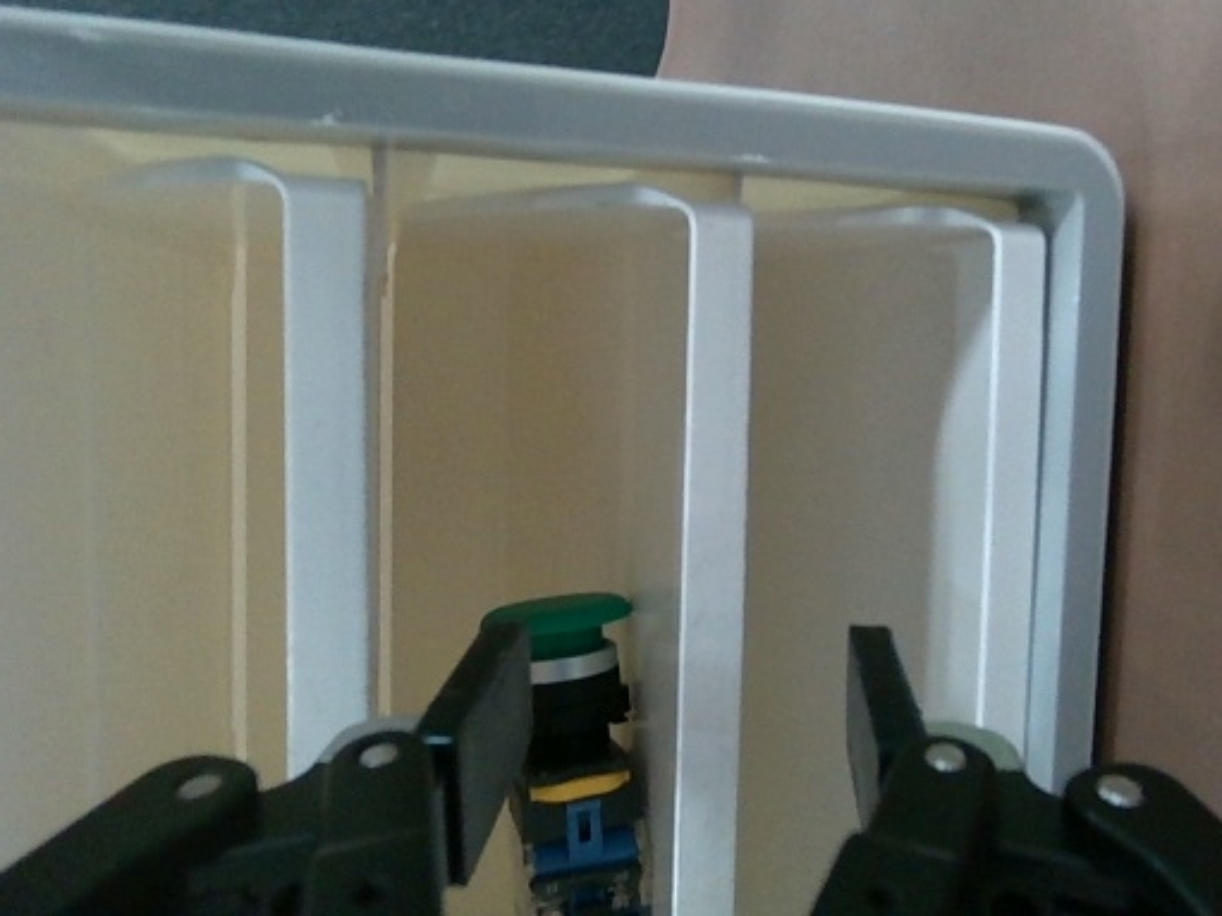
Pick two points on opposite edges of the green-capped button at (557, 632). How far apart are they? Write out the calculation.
Physical size ≈ 1.5 cm
Endpoints: (553, 596), (561, 655)
Size in the image = sqrt((561 - 553)^2 + (655 - 596)^2) = 60 px
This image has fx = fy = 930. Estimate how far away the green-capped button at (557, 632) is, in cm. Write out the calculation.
Distance = focal length * physical size / size in the image = 930 * 1.5 / 60 = 23.2 cm
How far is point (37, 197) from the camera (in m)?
0.188
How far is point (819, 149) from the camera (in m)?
0.168
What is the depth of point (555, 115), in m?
0.151
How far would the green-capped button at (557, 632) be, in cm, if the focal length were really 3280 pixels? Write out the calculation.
Distance = focal length * physical size / size in the image = 3280 * 1.5 / 60 = 82.0 cm
